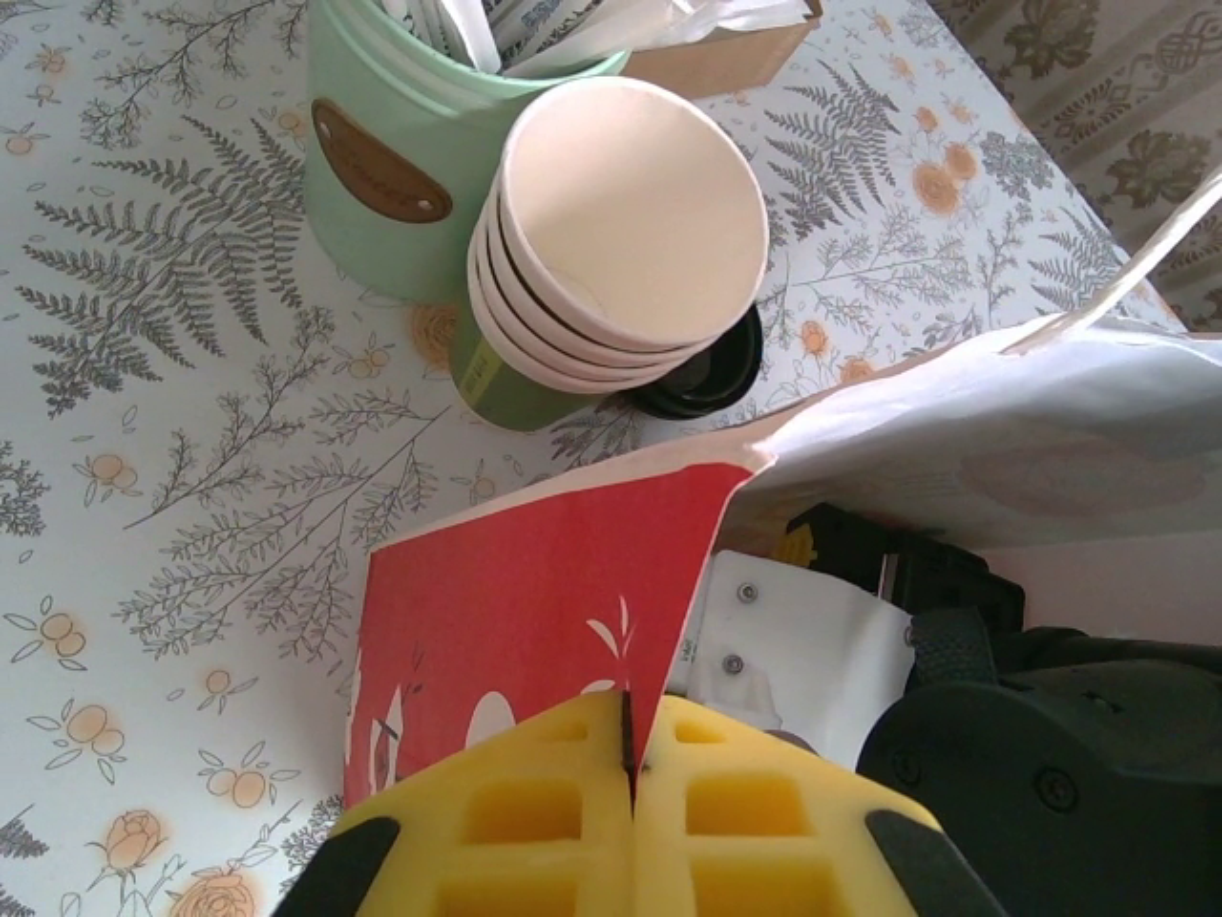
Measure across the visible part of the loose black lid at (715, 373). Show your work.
Actual size ≈ 7.1 cm
Edge pixels: (654, 416), (763, 341)
Apparent size = √((763 - 654)² + (416 - 341)²) = 132 px
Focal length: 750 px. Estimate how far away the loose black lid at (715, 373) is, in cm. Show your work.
Distance = focal length · actual size / apparent size = 750 · 7.1 / 132 = 40.3 cm
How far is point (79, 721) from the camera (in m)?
0.27
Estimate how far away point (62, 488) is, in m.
0.28
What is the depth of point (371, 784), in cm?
23.3
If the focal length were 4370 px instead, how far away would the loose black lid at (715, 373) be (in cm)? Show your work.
Distance = focal length · actual size / apparent size = 4370 · 7.1 / 132 = 235.1 cm
